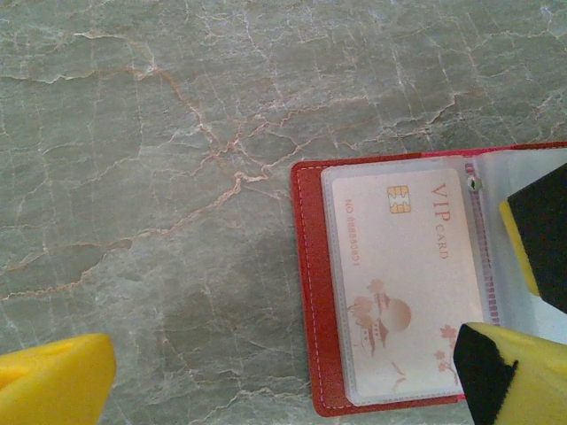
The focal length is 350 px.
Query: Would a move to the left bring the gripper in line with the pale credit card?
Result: No
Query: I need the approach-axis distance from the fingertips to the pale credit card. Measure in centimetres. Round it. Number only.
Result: 5
